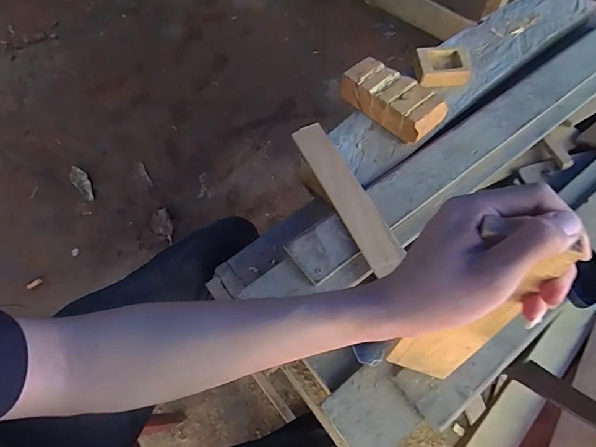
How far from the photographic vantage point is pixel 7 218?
4.201ft

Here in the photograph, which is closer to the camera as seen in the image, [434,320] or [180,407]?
[434,320]

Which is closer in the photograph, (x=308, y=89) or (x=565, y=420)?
(x=565, y=420)

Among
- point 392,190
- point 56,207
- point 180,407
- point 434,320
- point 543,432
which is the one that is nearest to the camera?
point 434,320

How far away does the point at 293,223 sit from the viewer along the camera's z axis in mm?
586

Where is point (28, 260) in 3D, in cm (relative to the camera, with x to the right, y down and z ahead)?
(-86.5, 11.8, 121.6)

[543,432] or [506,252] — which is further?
[543,432]

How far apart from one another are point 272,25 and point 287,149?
2.328ft

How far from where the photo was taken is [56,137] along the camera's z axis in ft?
4.806

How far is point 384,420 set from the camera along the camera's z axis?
40.9 cm

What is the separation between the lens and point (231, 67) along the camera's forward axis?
1.609m

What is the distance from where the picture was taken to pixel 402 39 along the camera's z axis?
172.2cm

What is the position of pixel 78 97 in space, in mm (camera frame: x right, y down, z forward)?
(-903, -519, 1561)

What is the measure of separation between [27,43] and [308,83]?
1.298 meters

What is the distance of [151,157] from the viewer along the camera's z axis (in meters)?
1.408

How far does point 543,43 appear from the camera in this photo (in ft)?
2.209

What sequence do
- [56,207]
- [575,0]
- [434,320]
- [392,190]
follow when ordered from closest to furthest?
1. [434,320]
2. [392,190]
3. [575,0]
4. [56,207]

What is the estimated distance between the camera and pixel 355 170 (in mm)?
556

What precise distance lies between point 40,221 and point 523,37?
4.760 feet

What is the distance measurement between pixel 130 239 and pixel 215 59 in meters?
0.869

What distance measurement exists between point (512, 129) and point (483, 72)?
13.4 centimetres

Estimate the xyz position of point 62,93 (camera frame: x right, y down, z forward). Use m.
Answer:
(-0.974, -0.537, 1.567)

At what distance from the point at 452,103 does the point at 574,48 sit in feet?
0.806
